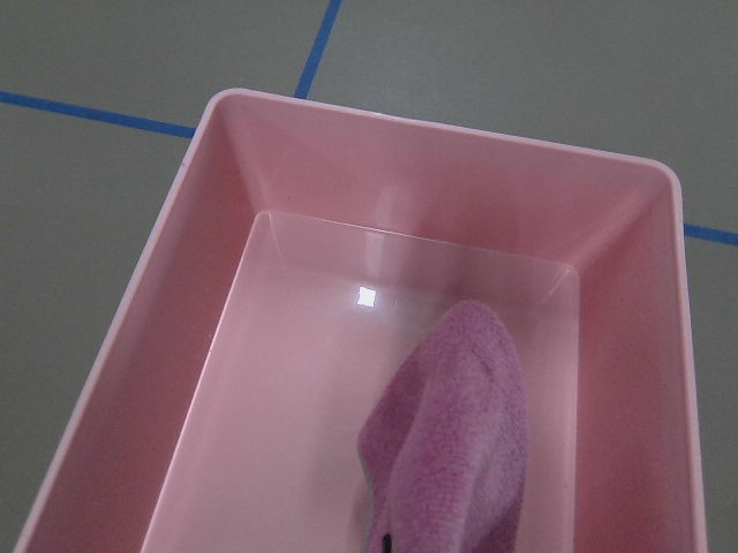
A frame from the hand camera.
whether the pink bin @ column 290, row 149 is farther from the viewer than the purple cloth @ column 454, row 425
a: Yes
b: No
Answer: a
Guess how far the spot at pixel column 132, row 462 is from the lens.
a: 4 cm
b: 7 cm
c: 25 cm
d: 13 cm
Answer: c
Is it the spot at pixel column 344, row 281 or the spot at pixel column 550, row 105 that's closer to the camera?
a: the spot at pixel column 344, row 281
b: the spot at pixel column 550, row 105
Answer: a
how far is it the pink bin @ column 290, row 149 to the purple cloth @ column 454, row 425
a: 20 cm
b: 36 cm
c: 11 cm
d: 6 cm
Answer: a
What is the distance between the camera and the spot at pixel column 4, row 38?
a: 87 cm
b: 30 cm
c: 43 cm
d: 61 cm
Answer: c
